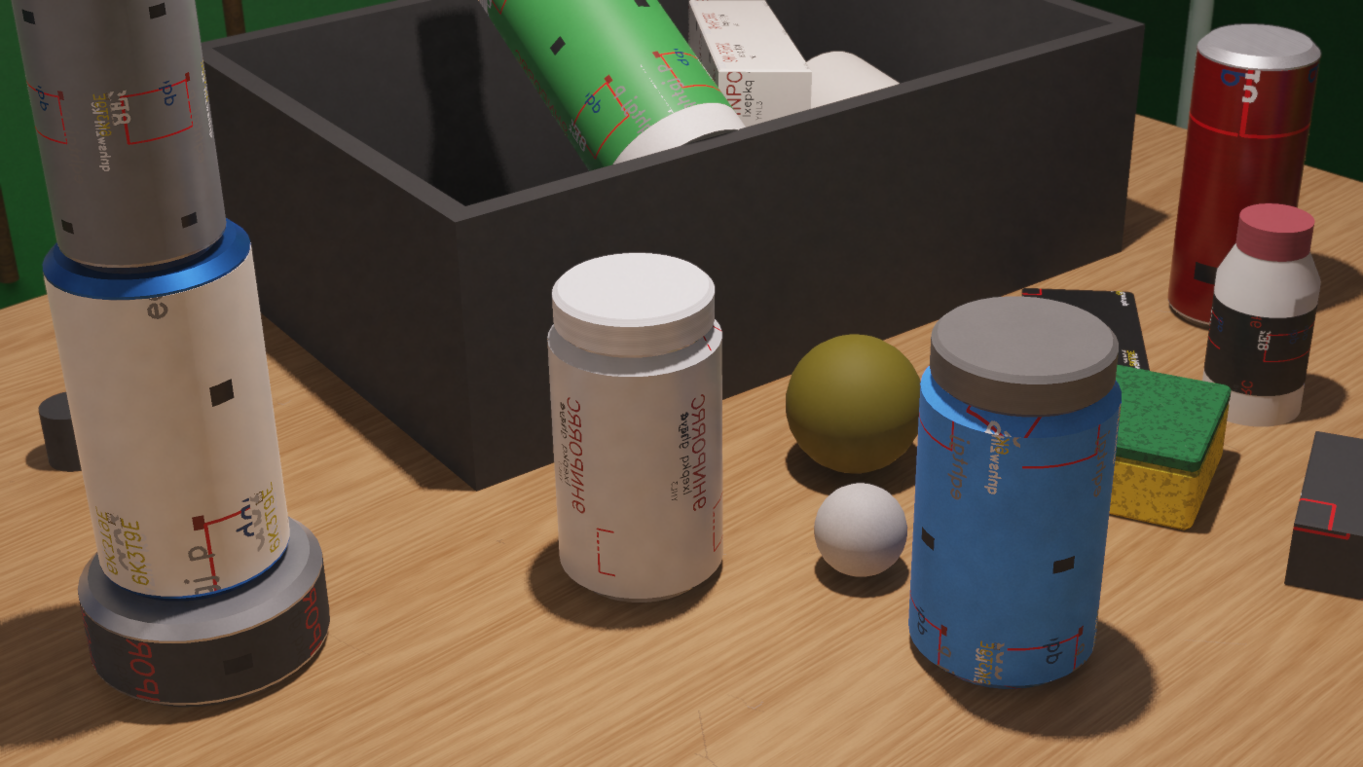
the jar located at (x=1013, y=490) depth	61.6 centimeters
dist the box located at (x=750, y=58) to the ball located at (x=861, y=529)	27.2 centimeters
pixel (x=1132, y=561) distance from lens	72.8 centimeters
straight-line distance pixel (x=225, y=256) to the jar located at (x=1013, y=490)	26.4 centimeters
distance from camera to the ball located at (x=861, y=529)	70.1 centimeters
